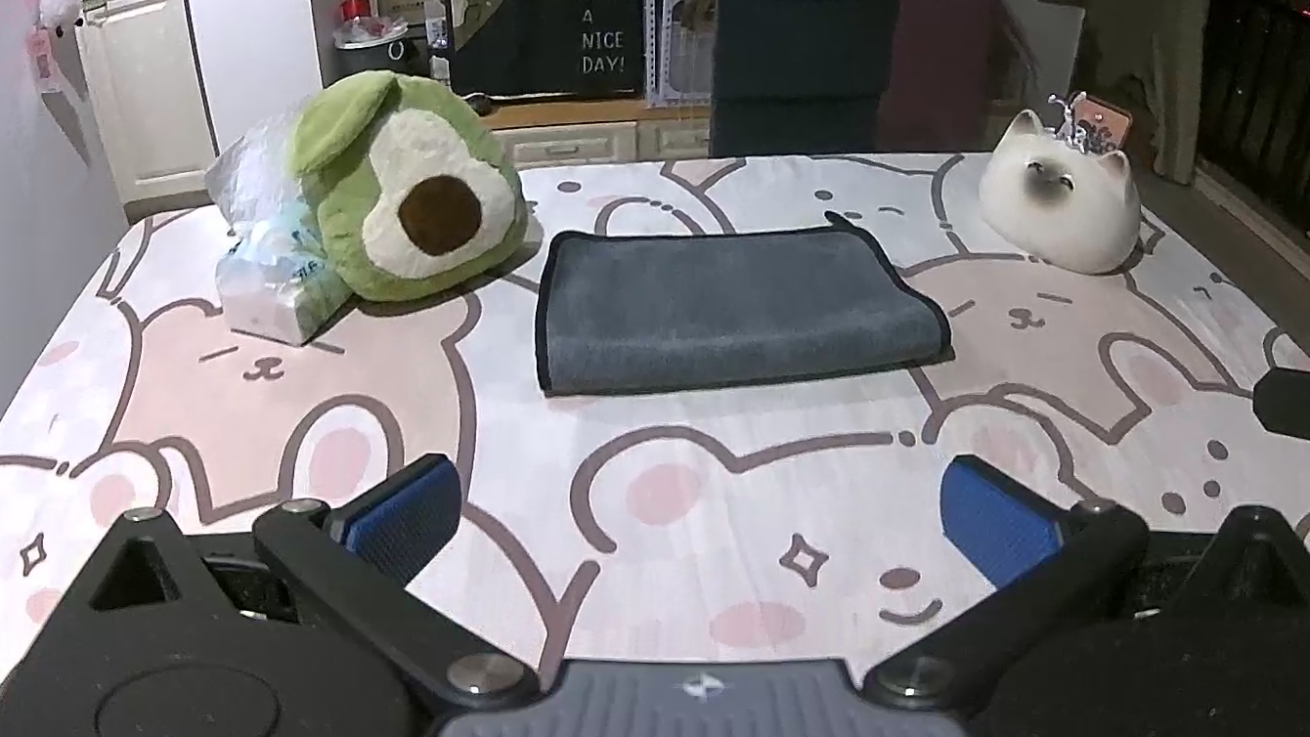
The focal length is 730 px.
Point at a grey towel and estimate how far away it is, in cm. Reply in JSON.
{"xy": [645, 312], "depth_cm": 54.8}
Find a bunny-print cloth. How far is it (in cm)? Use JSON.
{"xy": [764, 519], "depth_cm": 40.9}
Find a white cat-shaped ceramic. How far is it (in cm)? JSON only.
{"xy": [1058, 201], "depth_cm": 62.3}
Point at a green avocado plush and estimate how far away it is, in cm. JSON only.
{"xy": [412, 189], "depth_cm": 53.1}
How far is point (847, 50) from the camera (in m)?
1.381
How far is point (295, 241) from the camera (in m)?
0.504
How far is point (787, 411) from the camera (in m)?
0.484
